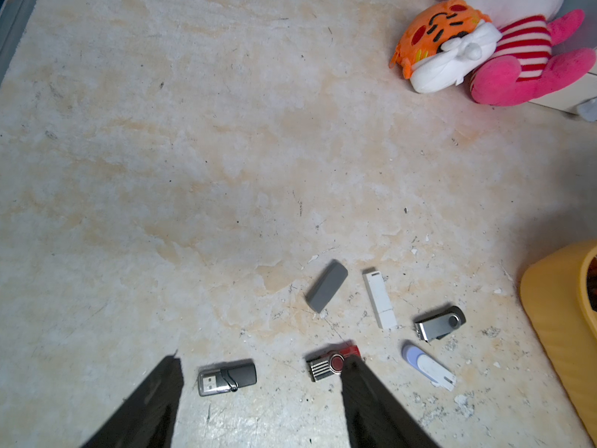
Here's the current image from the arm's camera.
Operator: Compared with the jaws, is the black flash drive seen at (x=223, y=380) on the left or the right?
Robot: left
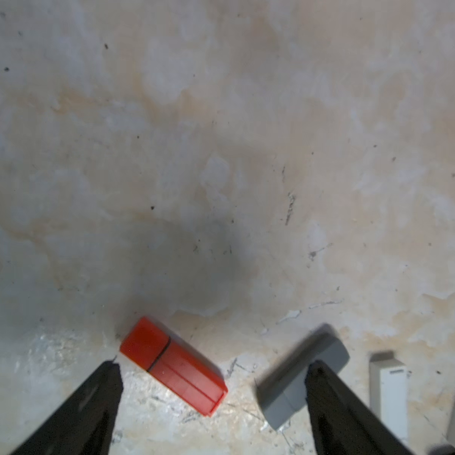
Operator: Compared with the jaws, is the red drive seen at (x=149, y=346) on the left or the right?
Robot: left
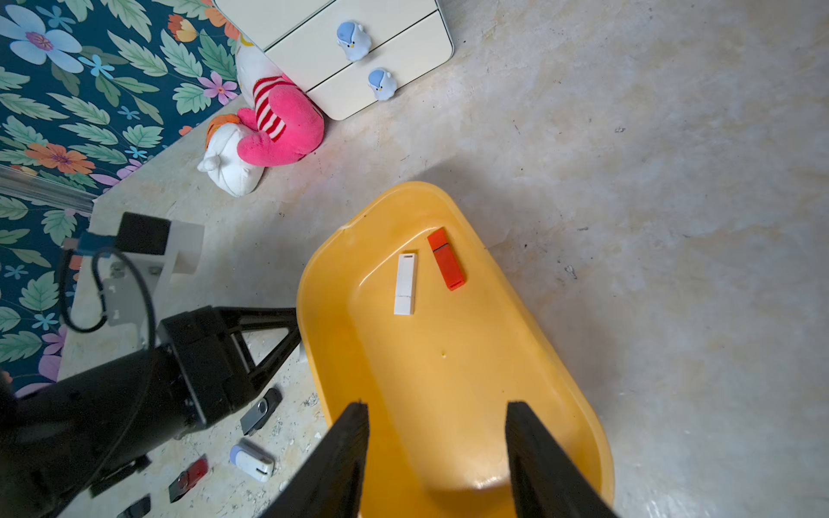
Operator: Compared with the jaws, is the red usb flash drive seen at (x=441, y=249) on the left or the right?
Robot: right
